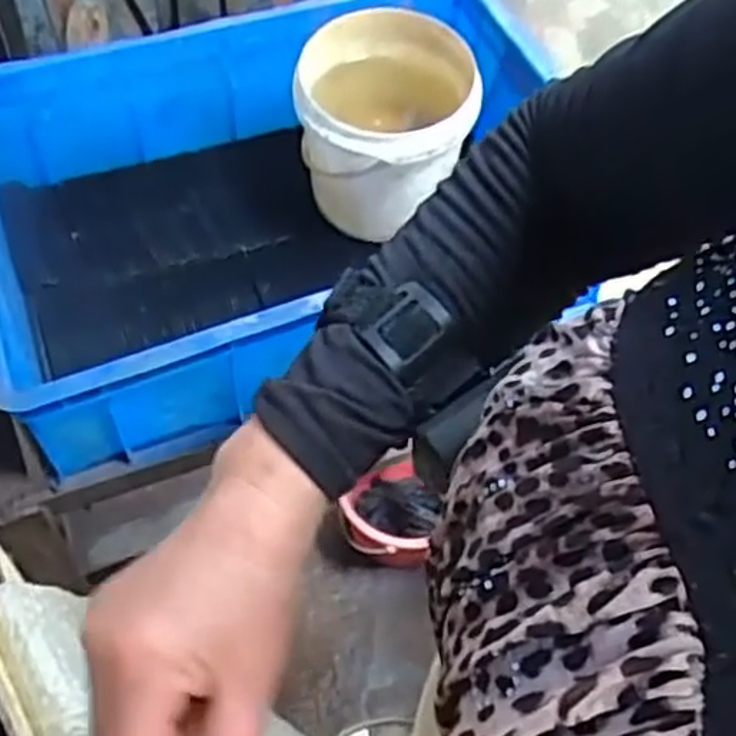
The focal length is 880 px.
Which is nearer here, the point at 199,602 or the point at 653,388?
the point at 653,388

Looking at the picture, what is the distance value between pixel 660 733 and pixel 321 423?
0.606 feet

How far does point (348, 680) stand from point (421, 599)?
0.172 m

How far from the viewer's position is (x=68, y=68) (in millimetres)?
756

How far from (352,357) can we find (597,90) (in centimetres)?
14.5

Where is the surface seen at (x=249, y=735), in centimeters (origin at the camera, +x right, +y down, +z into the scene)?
(-4.3, 13.4, 31.9)

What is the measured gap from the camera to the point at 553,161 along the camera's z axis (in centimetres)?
35.3

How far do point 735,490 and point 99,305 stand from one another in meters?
0.685

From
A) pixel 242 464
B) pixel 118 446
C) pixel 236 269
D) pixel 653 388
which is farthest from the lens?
pixel 236 269

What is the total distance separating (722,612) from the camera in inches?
8.36

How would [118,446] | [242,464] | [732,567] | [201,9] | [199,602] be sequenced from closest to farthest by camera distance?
[732,567] → [199,602] → [242,464] → [118,446] → [201,9]

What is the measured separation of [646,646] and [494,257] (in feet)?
0.628

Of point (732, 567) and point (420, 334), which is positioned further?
point (420, 334)

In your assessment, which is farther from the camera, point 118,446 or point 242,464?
point 118,446

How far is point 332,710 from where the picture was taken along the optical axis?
1218 millimetres

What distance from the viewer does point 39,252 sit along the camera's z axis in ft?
2.625

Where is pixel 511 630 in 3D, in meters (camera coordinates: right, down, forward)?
(0.040, 0.073, 0.244)

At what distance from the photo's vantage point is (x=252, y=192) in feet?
2.893

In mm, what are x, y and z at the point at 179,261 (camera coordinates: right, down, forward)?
(-183, -103, 847)

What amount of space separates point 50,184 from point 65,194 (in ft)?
0.054

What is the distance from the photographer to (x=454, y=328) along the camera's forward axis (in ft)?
1.220

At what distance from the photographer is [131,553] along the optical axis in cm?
112.0

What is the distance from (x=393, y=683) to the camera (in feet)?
4.121
